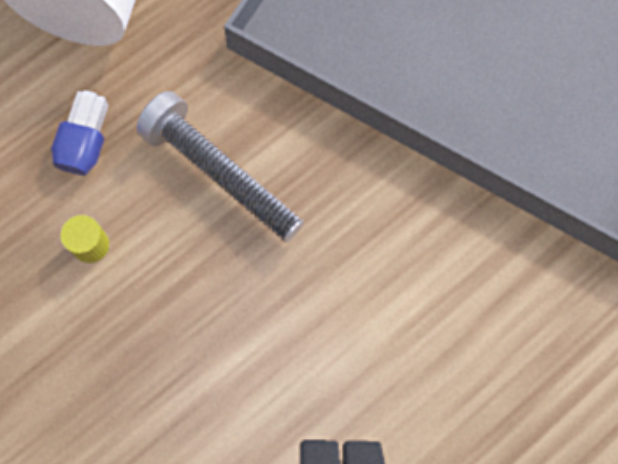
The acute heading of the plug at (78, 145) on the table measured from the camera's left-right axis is 76°.
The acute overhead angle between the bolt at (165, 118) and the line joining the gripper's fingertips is 40°.
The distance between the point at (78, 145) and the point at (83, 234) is 39 mm.
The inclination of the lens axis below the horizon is 73°.
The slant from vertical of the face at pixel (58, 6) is 0°.
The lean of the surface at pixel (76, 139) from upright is 89°.
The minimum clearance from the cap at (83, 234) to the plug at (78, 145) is 21 mm.
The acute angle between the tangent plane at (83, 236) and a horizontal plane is 0°.
